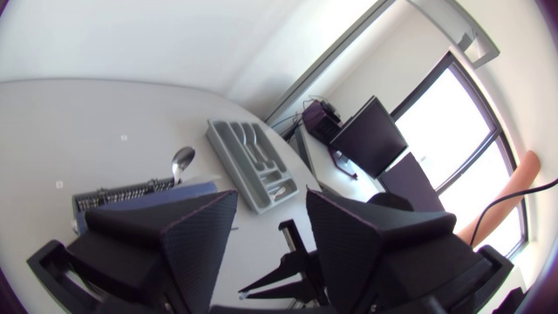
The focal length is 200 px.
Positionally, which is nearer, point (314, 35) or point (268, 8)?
point (268, 8)

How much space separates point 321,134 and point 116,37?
1.398 m

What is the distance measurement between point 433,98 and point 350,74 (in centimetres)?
107.1

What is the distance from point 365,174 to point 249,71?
1.558m

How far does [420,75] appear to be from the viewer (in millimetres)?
1659

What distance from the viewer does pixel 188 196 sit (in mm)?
231

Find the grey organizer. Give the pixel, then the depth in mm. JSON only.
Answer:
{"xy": [253, 166], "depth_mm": 659}

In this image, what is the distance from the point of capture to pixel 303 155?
132.7cm

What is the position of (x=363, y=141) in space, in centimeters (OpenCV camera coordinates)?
(66.0, -0.4, 130.8)

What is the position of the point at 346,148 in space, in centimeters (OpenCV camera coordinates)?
(53.5, 4.6, 132.8)

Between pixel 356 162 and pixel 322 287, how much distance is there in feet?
4.502

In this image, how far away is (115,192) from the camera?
238 millimetres

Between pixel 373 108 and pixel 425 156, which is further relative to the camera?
pixel 425 156

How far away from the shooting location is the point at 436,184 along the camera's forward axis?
1.718m

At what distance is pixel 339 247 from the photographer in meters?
0.065

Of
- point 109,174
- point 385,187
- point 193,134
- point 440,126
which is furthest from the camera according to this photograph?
point 440,126

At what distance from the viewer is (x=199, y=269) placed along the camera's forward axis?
62 millimetres

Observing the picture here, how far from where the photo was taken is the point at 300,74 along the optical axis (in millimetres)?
1379
